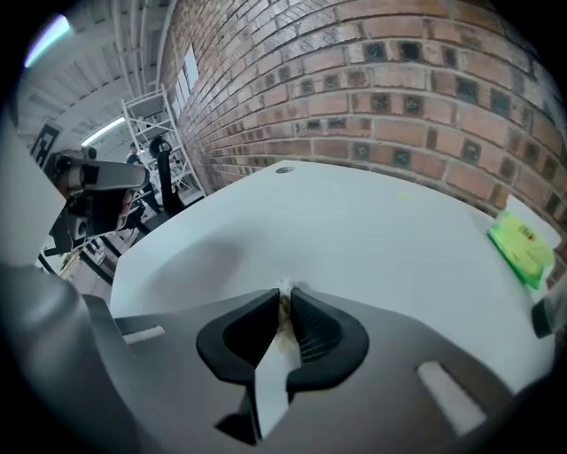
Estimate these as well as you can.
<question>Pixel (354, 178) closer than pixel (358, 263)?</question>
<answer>nope</answer>
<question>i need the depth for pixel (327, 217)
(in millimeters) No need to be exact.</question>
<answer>194 millimetres</answer>
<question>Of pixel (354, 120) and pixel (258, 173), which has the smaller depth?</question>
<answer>pixel (354, 120)</answer>
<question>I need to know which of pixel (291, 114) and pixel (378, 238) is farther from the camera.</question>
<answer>pixel (291, 114)</answer>
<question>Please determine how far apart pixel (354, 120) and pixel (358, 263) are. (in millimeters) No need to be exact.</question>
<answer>329 millimetres</answer>
